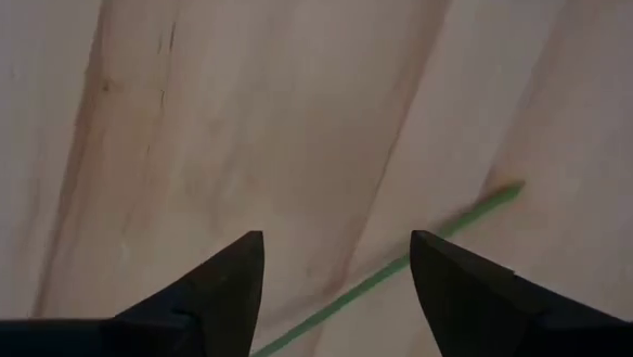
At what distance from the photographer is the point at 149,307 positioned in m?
0.059

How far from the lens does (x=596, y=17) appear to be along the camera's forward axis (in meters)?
0.159

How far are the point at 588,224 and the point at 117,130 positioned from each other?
23.0 cm

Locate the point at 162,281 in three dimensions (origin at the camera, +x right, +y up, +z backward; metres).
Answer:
(-0.075, -0.050, -0.168)

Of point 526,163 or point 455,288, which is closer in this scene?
point 455,288

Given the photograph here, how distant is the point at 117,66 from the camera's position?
0.492ft

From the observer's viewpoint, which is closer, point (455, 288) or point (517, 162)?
point (455, 288)

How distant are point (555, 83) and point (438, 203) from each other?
0.076 m

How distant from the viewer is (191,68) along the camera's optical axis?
0.499 feet

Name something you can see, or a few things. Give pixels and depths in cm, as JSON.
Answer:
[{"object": "loose green stem", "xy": [392, 271], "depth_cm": 17.4}]

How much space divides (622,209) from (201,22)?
21.9cm

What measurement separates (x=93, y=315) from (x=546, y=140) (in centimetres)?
23.5

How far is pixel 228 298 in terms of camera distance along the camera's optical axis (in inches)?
2.85

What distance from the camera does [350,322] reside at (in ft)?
0.582

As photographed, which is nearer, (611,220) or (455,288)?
(455,288)

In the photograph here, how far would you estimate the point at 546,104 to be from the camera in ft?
0.538

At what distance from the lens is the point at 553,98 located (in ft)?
0.537

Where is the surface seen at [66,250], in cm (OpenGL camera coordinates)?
(-11.9, -3.4, -16.2)
